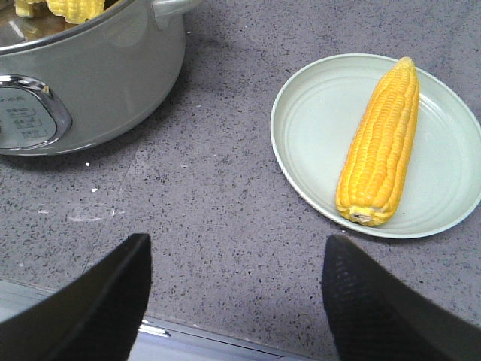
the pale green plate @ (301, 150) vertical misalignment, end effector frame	Down: 1.5in.
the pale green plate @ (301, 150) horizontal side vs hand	Right.
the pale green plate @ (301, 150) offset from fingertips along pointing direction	9.1in.
